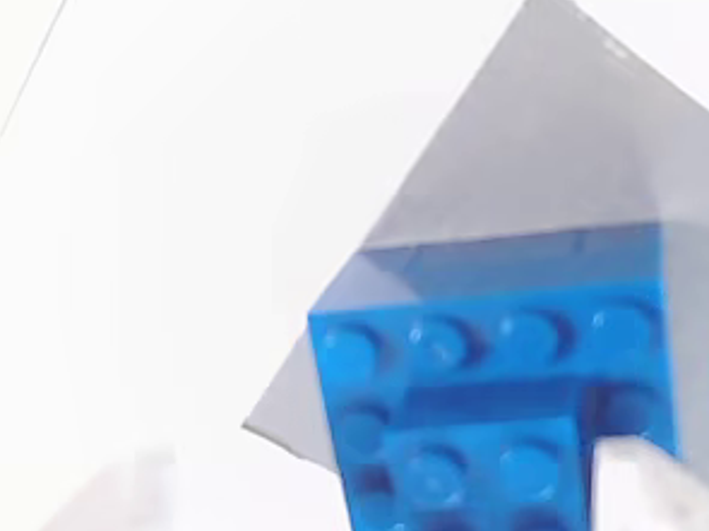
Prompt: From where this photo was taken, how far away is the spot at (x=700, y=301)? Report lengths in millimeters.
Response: 130 millimeters or so.

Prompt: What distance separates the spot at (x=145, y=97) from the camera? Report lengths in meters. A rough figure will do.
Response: About 0.14 meters.

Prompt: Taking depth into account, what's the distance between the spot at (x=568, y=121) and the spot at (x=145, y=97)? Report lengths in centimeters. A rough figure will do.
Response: Straight line: 4 centimeters.

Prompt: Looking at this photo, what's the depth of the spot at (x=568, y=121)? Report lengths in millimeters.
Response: The camera is 128 millimeters from the spot at (x=568, y=121).

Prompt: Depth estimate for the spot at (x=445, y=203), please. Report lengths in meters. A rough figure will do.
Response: Its depth is about 0.13 meters.

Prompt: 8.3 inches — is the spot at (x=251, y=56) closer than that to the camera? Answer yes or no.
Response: yes

